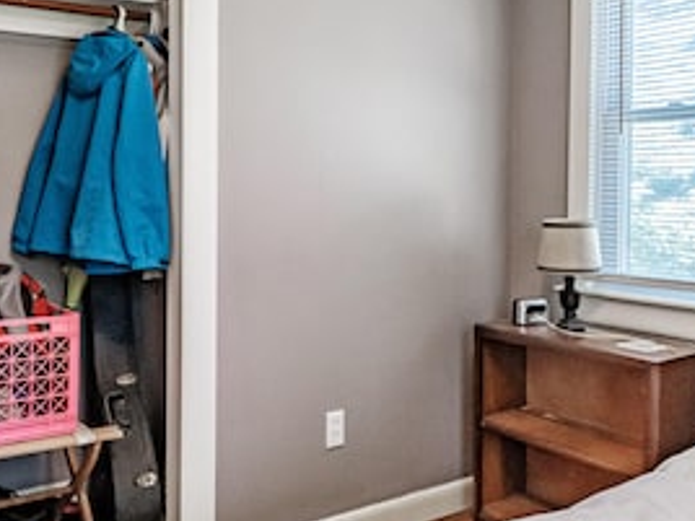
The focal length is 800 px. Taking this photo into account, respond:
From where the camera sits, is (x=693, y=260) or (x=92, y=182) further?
(x=693, y=260)

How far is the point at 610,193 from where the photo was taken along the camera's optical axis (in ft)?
9.54

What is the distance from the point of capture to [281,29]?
2.41 m

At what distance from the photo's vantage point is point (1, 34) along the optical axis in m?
2.45

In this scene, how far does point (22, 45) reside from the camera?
2508mm

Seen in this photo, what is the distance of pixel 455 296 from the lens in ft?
9.92

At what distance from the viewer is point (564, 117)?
9.77ft

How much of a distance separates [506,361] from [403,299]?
0.44 metres

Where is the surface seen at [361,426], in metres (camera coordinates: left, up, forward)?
(-0.03, -0.55, 2.77)

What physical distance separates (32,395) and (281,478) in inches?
32.5

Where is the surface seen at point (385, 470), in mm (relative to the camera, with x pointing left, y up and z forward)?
(-106, -711, 2858)

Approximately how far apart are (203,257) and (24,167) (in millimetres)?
801

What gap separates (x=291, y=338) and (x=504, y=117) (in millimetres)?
1233

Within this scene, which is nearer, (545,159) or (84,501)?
(84,501)

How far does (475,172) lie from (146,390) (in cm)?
143

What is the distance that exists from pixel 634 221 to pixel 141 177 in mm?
1632

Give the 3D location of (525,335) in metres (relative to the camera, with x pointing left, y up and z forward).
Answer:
(-0.55, -0.23, 2.76)

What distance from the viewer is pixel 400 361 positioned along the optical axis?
2.86 meters

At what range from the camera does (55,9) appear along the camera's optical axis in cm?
245

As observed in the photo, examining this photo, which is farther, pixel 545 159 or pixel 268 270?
pixel 545 159

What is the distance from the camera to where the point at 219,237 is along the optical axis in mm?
2335
